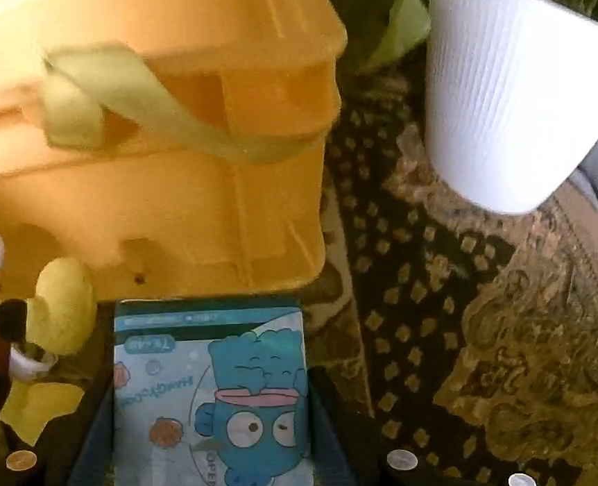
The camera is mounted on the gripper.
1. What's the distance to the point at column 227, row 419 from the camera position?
9.8 centimeters
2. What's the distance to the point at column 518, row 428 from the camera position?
19.1 centimeters
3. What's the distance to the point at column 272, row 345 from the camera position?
10.8 centimeters
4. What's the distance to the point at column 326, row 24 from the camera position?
13.1 centimeters
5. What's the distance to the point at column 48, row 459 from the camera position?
6.5 centimeters
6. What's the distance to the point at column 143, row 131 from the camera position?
13.1 centimeters
